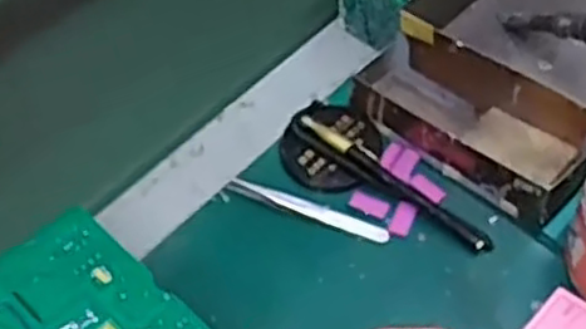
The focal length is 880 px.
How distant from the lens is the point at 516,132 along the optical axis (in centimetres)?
57.2

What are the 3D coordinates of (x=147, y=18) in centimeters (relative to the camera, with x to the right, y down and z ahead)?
(-11.5, -11.6, 70.2)

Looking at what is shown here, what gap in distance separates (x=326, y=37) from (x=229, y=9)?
0.271 ft

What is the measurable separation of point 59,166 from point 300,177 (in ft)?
0.604

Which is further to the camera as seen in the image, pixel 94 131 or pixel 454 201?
pixel 94 131

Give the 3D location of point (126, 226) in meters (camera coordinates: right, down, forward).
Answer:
(-0.109, 0.041, 0.584)

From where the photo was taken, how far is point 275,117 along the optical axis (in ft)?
2.058

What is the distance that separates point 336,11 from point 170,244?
0.233 metres

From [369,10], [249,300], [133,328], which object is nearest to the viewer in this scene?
[133,328]

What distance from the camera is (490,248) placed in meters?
0.555

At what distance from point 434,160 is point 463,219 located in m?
0.047

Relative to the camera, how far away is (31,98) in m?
0.671

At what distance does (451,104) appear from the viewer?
0.620 m

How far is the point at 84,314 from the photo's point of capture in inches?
19.25

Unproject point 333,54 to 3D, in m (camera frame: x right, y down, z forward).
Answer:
(0.030, -0.083, 0.663)

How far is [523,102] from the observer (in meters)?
0.568

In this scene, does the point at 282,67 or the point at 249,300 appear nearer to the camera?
the point at 249,300

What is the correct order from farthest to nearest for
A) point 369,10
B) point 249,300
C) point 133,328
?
point 369,10 → point 249,300 → point 133,328

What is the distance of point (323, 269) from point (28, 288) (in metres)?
0.177

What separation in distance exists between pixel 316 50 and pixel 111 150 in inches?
6.70

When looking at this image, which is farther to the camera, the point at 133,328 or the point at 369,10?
the point at 369,10

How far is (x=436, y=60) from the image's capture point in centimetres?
60.5

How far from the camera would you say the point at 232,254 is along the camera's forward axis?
22.39 inches
